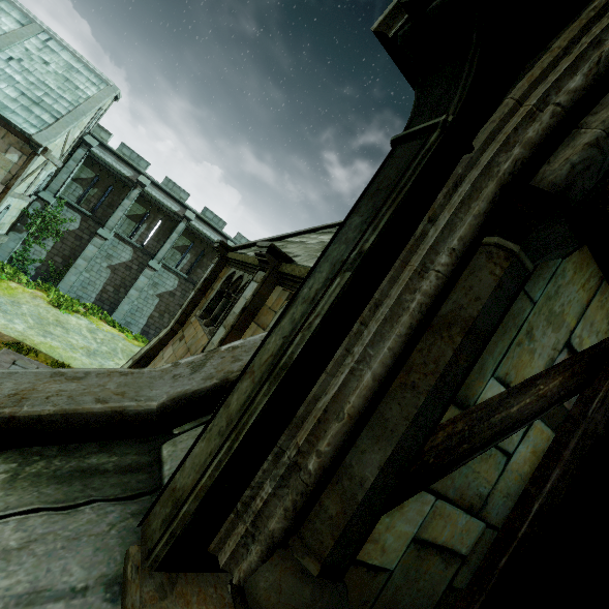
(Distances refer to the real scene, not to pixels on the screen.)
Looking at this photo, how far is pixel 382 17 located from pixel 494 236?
1294 mm

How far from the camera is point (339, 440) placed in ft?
3.48

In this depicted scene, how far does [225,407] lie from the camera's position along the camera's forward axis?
4.16ft

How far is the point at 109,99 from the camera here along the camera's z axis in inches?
809

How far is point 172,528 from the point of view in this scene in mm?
1069

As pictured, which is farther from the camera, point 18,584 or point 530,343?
point 530,343

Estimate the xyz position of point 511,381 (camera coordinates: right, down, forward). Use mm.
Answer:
(1068, 397, 1732)

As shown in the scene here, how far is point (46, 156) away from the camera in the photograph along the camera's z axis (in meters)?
17.2

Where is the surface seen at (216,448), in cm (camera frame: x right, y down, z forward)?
(-31, 50, 115)

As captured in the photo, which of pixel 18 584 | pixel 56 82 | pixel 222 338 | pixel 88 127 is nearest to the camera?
pixel 18 584

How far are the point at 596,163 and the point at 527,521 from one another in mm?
2000

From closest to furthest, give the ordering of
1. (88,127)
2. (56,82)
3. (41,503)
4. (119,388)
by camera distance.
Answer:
(41,503) < (119,388) < (56,82) < (88,127)

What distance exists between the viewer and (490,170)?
1223 mm

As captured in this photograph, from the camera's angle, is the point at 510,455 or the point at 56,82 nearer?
the point at 510,455

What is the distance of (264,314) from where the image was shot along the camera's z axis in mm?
6439

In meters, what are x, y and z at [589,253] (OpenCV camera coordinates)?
(1.53, -0.27, 1.81)

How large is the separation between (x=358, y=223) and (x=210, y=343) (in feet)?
19.6

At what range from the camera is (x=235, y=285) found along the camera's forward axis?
30.7 ft

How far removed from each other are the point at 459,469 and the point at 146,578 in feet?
4.97

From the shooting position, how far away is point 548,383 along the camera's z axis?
191 cm

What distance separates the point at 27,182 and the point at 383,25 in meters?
23.6

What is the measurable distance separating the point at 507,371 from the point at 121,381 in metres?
2.16

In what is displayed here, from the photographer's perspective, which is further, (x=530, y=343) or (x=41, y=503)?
(x=530, y=343)
